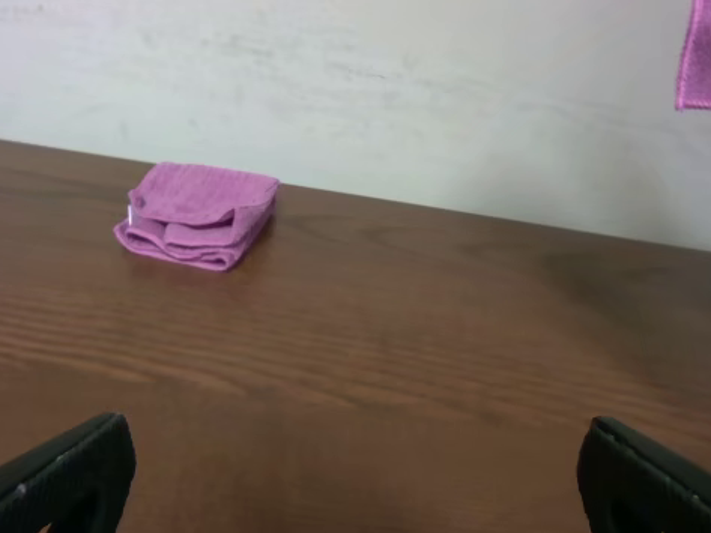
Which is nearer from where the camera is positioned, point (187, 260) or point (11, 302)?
point (11, 302)

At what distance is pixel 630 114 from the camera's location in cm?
59.8

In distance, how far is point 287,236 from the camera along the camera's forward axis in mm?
508

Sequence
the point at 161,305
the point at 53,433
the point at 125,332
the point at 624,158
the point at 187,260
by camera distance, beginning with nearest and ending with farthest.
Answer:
the point at 53,433
the point at 125,332
the point at 161,305
the point at 187,260
the point at 624,158

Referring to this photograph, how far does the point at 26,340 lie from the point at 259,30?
1.349 feet

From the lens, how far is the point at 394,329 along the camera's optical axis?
40.5 centimetres

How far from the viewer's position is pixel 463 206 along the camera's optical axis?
65.4 centimetres

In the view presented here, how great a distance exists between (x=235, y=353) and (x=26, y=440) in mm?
132

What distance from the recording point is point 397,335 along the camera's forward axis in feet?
1.310

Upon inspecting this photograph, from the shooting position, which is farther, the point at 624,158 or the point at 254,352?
the point at 624,158

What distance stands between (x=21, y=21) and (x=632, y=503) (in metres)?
0.707

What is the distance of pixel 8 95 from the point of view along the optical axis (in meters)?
0.582

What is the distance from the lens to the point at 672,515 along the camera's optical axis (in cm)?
6.9

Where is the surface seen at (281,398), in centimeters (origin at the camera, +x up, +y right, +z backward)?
(-8.8, -4.9, -32.2)

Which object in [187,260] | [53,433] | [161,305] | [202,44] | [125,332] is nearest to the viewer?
[53,433]

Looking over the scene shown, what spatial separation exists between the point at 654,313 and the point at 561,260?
0.111 metres

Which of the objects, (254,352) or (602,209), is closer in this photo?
(254,352)

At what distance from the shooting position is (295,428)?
30.3 centimetres

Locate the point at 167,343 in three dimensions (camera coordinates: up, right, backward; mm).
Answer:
(-55, -134, -346)

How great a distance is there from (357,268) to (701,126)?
18.84 inches

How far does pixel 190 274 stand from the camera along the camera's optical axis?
421 mm

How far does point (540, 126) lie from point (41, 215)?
22.14 inches

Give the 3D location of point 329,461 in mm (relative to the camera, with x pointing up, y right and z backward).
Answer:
(-116, -15, -287)
